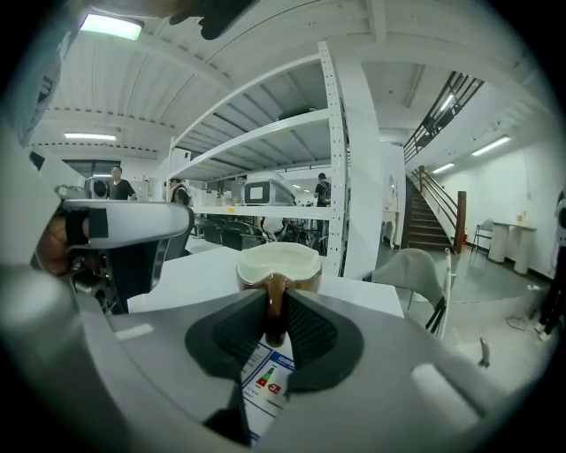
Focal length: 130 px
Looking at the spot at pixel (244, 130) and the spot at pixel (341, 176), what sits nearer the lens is the spot at pixel (341, 176).
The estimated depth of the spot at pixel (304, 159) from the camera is 1058 millimetres.
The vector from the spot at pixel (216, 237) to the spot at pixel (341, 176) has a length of 1232 millimetres.
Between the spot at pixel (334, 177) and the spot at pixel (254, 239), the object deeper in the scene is the spot at pixel (254, 239).
